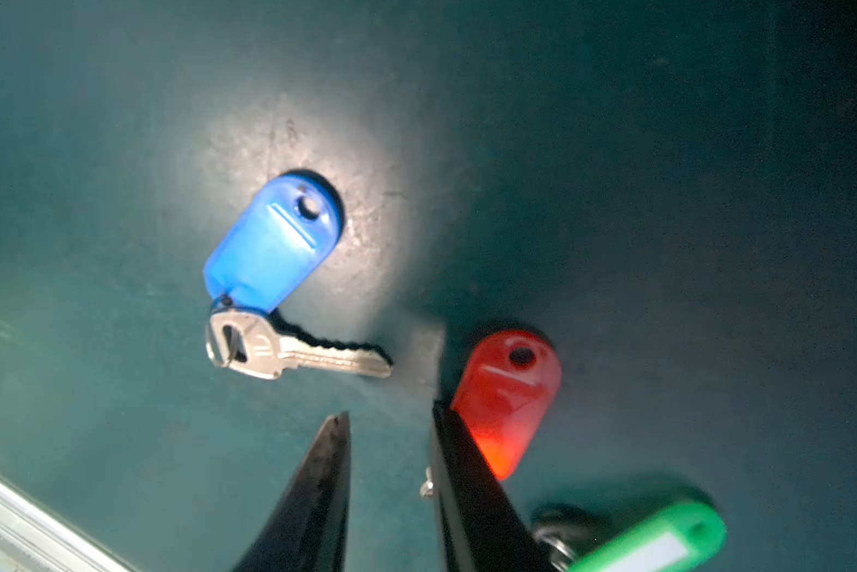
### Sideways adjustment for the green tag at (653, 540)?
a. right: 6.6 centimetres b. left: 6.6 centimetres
a.

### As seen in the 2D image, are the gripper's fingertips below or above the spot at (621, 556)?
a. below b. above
b.

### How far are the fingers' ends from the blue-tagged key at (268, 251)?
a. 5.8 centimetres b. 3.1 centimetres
a.

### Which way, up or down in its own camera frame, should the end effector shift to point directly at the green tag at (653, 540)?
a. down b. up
a.

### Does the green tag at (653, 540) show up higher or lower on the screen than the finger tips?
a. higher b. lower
b.

